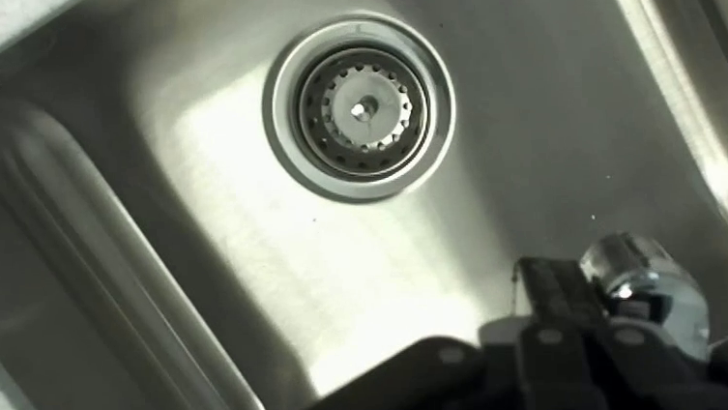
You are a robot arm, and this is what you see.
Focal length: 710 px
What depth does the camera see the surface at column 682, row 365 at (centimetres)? 11.6 cm from the camera.
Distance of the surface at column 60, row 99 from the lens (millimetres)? 450 mm or so.
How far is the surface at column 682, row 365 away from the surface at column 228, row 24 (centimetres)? Best guess: 38.3 cm.
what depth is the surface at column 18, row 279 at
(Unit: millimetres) Looks like 411 mm.
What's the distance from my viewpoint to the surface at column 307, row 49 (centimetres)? 45.1 cm from the camera.
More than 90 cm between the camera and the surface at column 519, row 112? no
